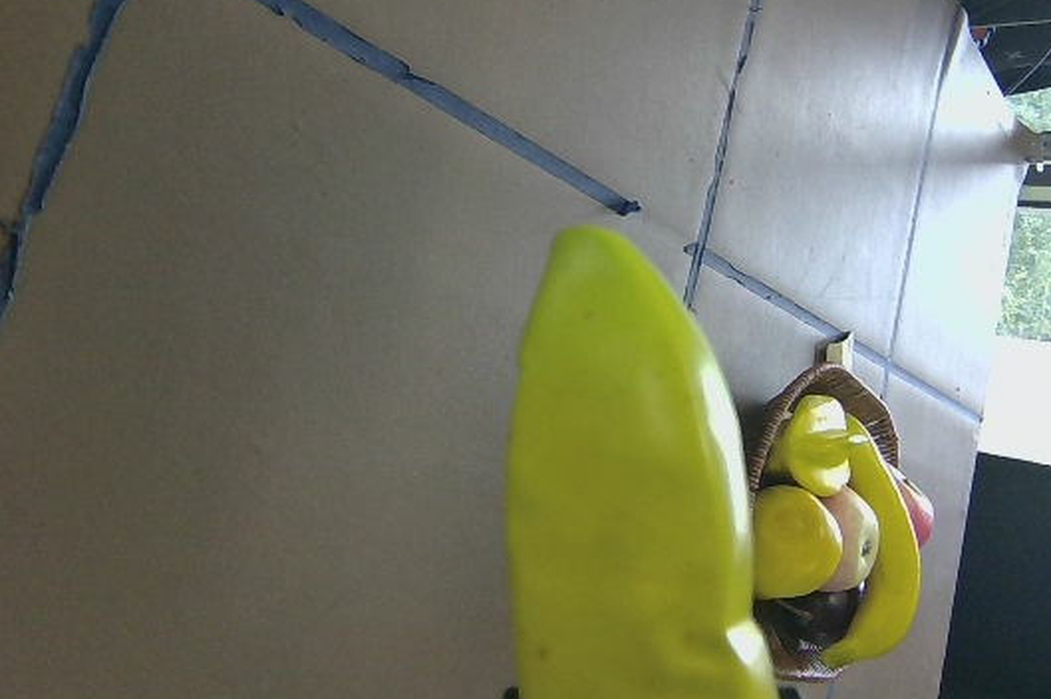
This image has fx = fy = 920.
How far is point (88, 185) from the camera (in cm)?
30.0
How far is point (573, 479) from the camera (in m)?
0.125
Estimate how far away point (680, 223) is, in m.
0.591
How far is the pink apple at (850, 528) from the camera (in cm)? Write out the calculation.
True size ≈ 6.9 cm
Edges: (850, 489), (850, 588)
Apparent size = 588 - 489 = 99 px
Depth = focal length * true size / apparent size = 920 * 6.9 / 99 = 64.1 cm
